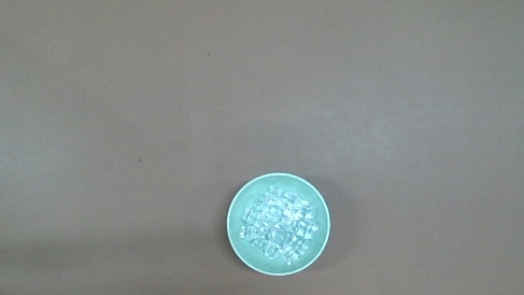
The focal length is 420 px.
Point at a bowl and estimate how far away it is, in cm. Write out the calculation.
Pixel: (239, 242)
Edge pixels: (226, 224), (330, 224)
Size in the image = 330 - 226 = 104 px
True size: about 13.7 cm
Depth = focal length * true size / size in the image = 420 * 13.7 / 104 = 55.3 cm
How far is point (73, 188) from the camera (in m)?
0.596
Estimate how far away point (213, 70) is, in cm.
57.9
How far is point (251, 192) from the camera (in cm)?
56.2
